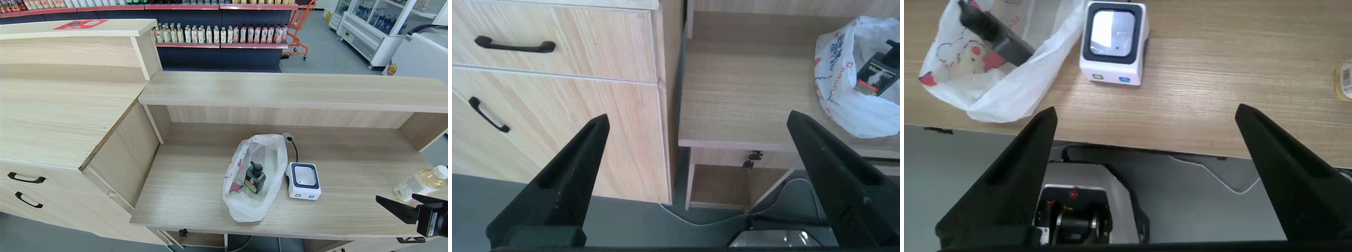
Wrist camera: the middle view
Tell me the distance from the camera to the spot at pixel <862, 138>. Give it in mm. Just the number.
461
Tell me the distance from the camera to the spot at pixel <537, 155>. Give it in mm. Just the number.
720
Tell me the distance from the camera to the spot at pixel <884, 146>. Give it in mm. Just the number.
452
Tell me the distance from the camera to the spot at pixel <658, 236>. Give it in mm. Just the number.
1009
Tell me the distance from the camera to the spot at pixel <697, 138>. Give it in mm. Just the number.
457
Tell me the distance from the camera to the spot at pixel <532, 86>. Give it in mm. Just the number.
436
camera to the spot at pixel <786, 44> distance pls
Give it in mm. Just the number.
626
